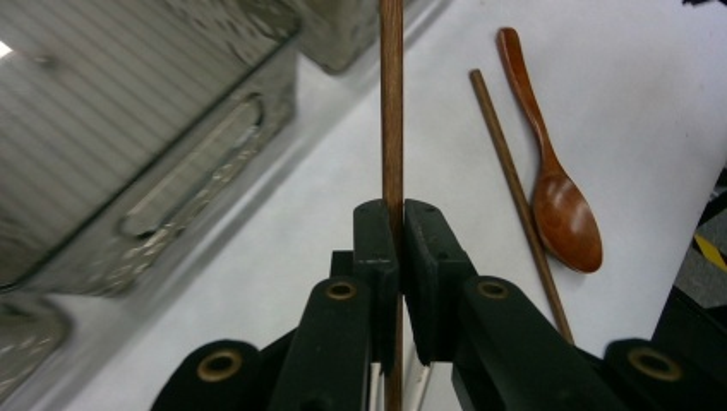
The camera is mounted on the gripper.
Tell me: the spot at pixel (x=532, y=156) or the spot at pixel (x=108, y=278), which is nearer the camera? Use a full sentence. Answer: Looking at the spot at pixel (x=532, y=156) and the spot at pixel (x=108, y=278), what sits nearer the lens is the spot at pixel (x=108, y=278).
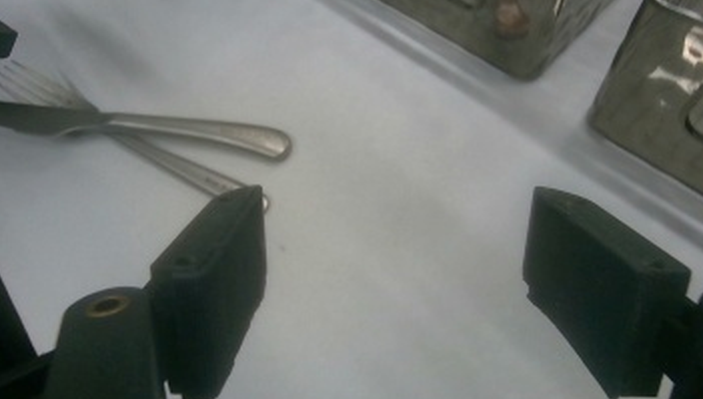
Tell me: the spot at pixel (x=357, y=361) or the spot at pixel (x=395, y=143), which is nearer the camera? Use a full sentence. Answer: Looking at the spot at pixel (x=357, y=361) and the spot at pixel (x=395, y=143), what sits nearer the lens is the spot at pixel (x=357, y=361).
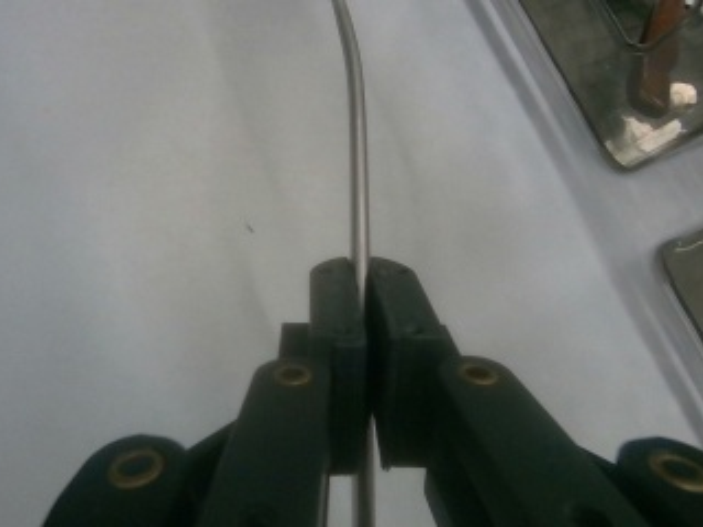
Tell me: the spot at pixel (x=596, y=80) or the spot at pixel (x=291, y=220), which is nearer the camera? Use a full sentence. Answer: Looking at the spot at pixel (x=596, y=80) and the spot at pixel (x=291, y=220), what sits nearer the lens is the spot at pixel (x=291, y=220).
